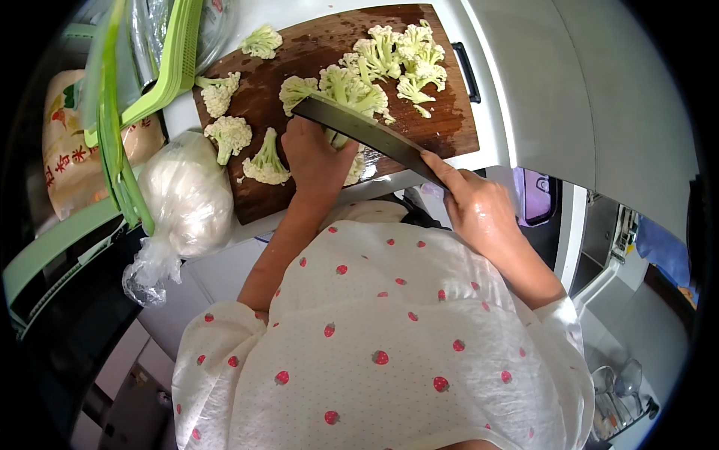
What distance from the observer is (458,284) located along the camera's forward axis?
0.587 ft

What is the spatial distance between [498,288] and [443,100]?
0.990ft

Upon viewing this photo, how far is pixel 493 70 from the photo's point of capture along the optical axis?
0.28m

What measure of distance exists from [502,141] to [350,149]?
0.30 meters

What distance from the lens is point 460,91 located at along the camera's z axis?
1.020ft

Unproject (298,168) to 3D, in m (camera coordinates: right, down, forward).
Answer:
(-0.067, -0.080, 0.265)

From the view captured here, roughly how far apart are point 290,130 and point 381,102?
0.13 m

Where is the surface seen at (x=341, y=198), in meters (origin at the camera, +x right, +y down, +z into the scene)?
(-0.022, -0.061, 0.388)

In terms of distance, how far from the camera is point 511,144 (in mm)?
330

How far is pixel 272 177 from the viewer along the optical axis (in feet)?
1.00

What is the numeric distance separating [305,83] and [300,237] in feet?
0.74

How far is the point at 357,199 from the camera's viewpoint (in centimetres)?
39.0

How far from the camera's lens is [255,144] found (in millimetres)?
320

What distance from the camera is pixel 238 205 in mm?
366

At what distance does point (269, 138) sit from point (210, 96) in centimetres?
12.0

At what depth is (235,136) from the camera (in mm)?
274

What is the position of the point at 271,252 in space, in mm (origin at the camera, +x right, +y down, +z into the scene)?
(-107, 23, 288)
